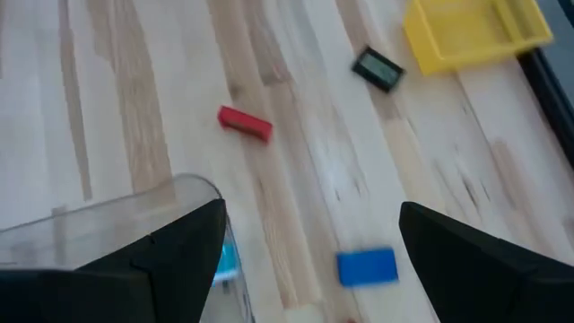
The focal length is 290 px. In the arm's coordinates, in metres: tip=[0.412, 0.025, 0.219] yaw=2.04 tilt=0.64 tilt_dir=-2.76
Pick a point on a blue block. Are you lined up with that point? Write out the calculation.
Blue block: pixel (367, 267)
Going straight down, the gripper lands at: (283, 234)
Error right in the image ≈ 0.091 m
Error up in the image ≈ -0.036 m
Image right, in the arm's axes = (cos(yaw), sin(yaw)) = (cos(2.04), sin(2.04)) = (-0.452, 0.892)
Image up, in the arm's axes = (-sin(yaw), cos(yaw)) = (-0.892, -0.452)
Move = error right × image right + error up × image up = 0.091 × (-0.452, 0.892) + (-0.036) × (-0.892, -0.452) = (-0.009, 0.097) m
Target = tip + move = (0.412, 0.025) + (-0.009, 0.097) = (0.403, 0.122) m
Distance to move = √((-0.009)² + 0.097²) = 0.097 m
Lined up (within 0.02 m)? 0.097 ≥ 0.02, so no
